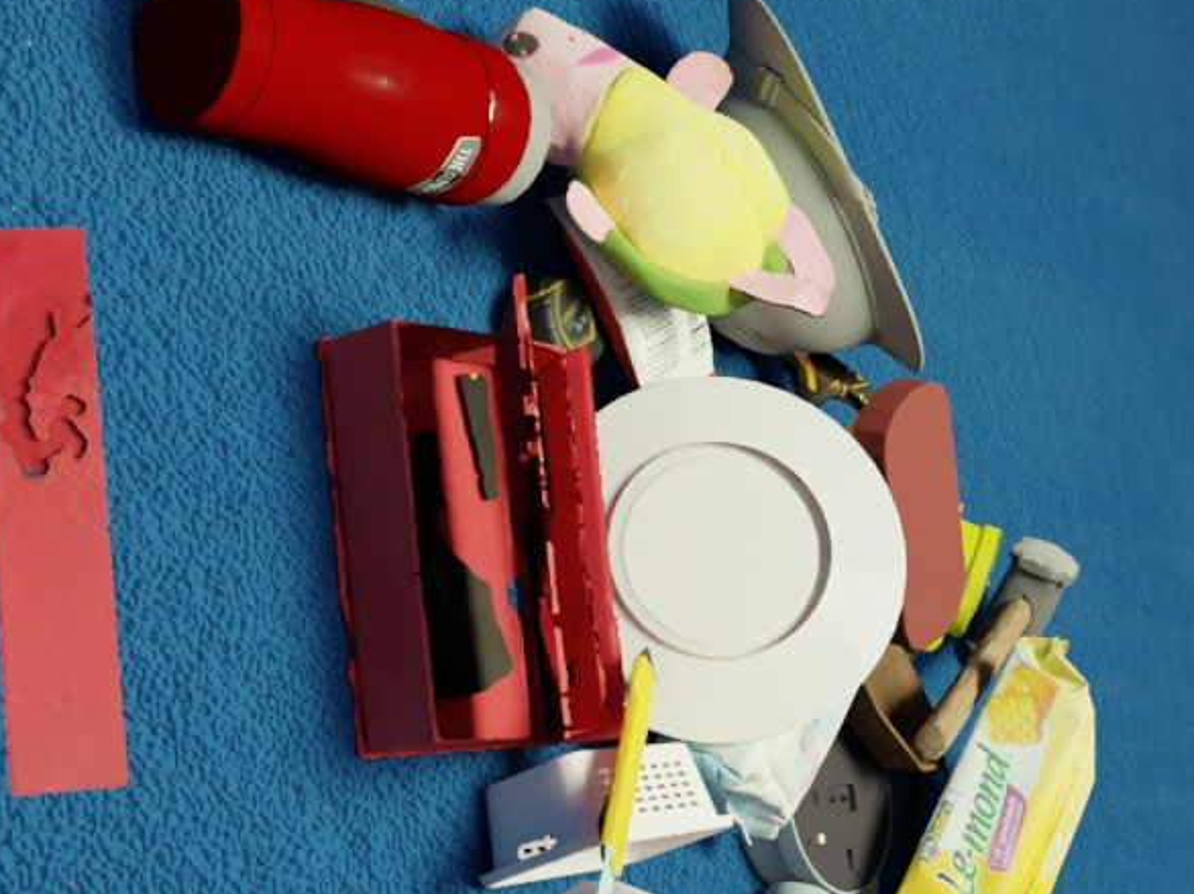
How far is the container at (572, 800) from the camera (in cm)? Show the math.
Edge pixels: (480, 879), (732, 822)
True size across the view ≈ 13.3 cm
Size in the image = √((732 − 480)² + (879 − 822)²) = 258 px
Focal length ≈ 1870 px
Depth = focal length × true size ÷ size in the image = 1870 × 13.3 ÷ 258 = 96.4 cm
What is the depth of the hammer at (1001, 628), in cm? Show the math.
Edge pixels: (1050, 542), (936, 763)
True size across the view ≈ 17.0 cm
Size in the image = √((1050 − 936)² + (763 − 542)²) = 249 px
Depth = focal length × true size ÷ size in the image = 1870 × 17.0 ÷ 249 = 127.7 cm
